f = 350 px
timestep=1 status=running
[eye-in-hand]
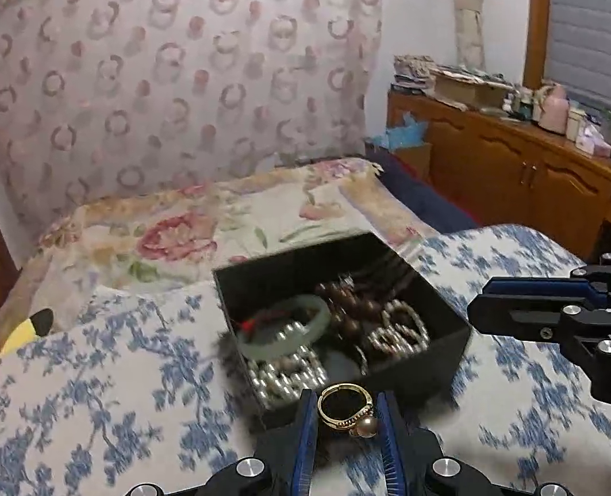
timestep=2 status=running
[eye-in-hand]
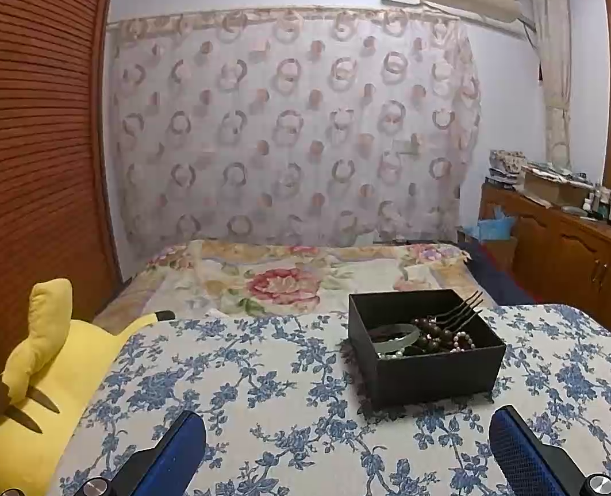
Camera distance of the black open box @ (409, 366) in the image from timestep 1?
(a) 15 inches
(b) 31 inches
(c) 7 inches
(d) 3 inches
c

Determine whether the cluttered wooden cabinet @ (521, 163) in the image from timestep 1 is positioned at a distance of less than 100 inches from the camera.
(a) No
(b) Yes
b

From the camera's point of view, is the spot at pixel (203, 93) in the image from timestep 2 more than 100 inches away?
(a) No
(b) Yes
a

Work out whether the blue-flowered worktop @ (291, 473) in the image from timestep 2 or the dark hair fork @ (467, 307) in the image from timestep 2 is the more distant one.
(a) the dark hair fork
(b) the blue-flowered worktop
a

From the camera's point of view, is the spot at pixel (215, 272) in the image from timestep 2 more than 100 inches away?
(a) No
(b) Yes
a

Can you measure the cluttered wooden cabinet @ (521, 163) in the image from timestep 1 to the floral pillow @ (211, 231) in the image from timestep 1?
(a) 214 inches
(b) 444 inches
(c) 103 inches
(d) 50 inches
d

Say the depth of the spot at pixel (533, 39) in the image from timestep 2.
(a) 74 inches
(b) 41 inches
a

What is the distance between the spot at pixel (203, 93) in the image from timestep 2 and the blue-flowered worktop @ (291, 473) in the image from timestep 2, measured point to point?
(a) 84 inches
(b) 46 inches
a

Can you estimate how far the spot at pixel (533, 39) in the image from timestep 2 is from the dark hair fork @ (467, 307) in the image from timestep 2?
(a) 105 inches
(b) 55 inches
a

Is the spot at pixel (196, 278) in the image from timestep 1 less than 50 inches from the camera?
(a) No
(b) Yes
b

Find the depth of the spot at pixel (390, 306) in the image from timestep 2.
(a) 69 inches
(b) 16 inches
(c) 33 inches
b

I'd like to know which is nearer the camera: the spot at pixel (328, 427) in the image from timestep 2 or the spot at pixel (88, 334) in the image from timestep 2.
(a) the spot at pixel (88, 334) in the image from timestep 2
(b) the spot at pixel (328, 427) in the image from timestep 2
b

